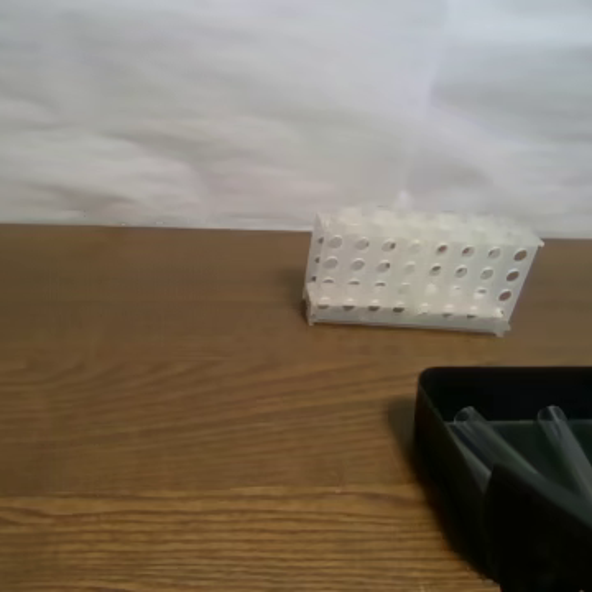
is the test tube @ <553, 425> left of the jaws
Yes or no? Answer: no
Find the distance between the test tube @ <553, 425> and the camera. In mm, please. Answer: 365
